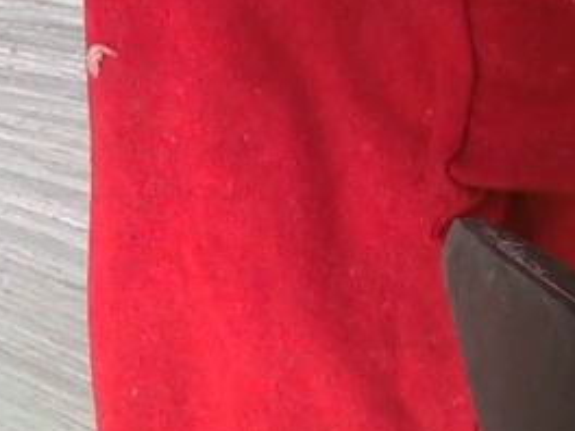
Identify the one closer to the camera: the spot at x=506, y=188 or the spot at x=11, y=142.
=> The spot at x=506, y=188
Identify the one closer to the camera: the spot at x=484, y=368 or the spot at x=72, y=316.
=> The spot at x=484, y=368
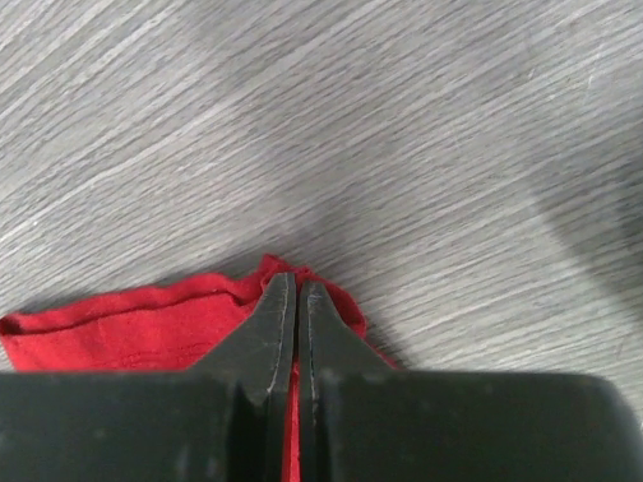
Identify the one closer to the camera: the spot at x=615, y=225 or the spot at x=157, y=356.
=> The spot at x=615, y=225
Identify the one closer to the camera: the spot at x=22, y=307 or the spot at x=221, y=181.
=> The spot at x=221, y=181
